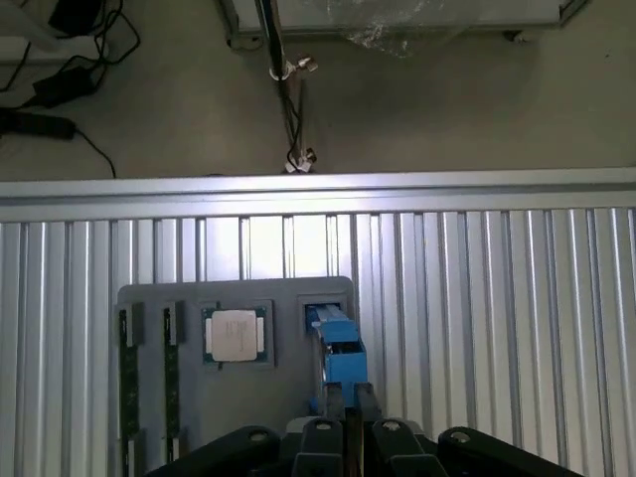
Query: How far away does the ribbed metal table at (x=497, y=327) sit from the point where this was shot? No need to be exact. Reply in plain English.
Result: The range from the camera to the ribbed metal table at (x=497, y=327) is 14 inches.
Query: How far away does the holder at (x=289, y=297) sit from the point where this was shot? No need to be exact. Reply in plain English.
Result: The range from the camera to the holder at (x=289, y=297) is 13 inches.
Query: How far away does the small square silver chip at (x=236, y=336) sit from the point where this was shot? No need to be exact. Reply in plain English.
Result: The range from the camera to the small square silver chip at (x=236, y=336) is 13 inches.
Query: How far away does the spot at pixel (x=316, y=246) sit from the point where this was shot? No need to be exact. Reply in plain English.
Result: The range from the camera to the spot at pixel (x=316, y=246) is 14 inches.
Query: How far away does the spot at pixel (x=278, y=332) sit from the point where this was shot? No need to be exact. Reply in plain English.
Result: The range from the camera to the spot at pixel (x=278, y=332) is 13 inches.
